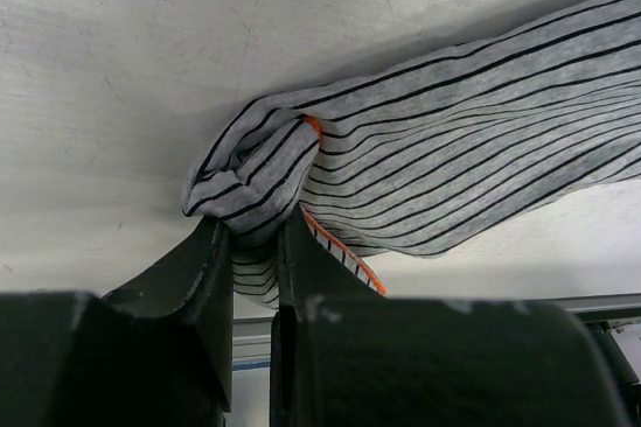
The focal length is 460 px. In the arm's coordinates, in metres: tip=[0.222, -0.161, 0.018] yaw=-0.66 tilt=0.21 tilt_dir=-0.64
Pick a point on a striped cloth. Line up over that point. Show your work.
Striped cloth: at (439, 147)
Where the gripper would land: (262, 205)
Offset right in the picture ~ 0.057 m
Offset up in the picture ~ 0.014 m
Picture right, in the arm's axes = (cos(yaw), sin(yaw)) = (cos(-0.66), sin(-0.66)) = (0.790, -0.613)
Picture up, in the arm's axes = (-sin(yaw), cos(yaw)) = (0.613, 0.790)
Move = offset right * picture right + offset up * picture up = 0.057 * (0.790, -0.613) + 0.014 * (0.613, 0.790) = (0.054, -0.024) m
Goal = tip + move = (0.222, -0.161) + (0.054, -0.024) = (0.276, -0.185) m
Distance to move = sqrt(0.054**2 + (-0.024)**2) = 0.059 m
Lined up before moving (within 0.02 m)? 0.059 >= 0.02, so no
